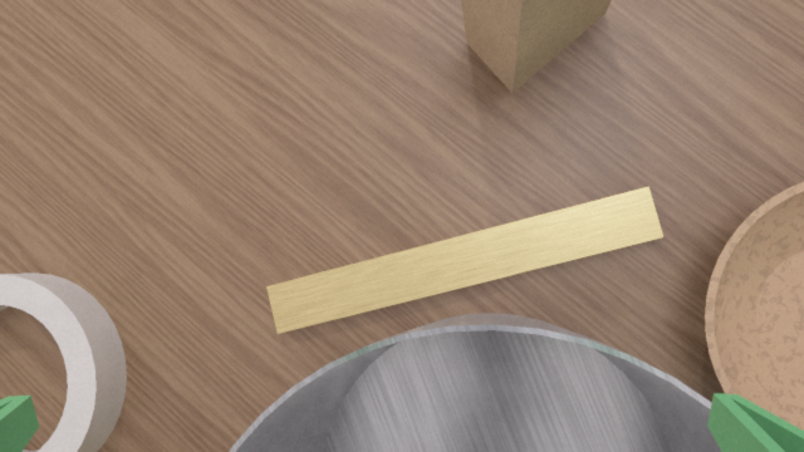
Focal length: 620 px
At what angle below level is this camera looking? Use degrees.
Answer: 81
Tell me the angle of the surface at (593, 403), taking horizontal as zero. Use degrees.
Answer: 0
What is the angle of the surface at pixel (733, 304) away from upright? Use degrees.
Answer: 50
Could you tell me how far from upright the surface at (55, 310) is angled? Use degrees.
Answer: 90
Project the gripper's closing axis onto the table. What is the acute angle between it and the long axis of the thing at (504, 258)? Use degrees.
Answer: 14
